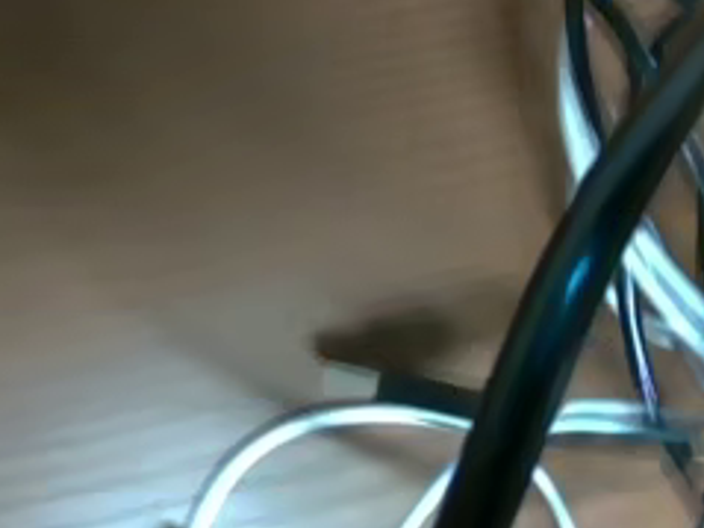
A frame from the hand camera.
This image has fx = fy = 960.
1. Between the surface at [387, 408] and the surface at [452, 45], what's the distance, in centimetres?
7.9 cm
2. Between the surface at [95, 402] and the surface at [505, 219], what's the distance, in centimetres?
9.6 cm
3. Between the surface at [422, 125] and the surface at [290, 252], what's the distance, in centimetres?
3.9 cm
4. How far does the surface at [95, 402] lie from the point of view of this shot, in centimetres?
19.4 cm
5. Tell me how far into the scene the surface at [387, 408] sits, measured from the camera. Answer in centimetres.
20.9 cm
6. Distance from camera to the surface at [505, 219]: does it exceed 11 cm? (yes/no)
yes
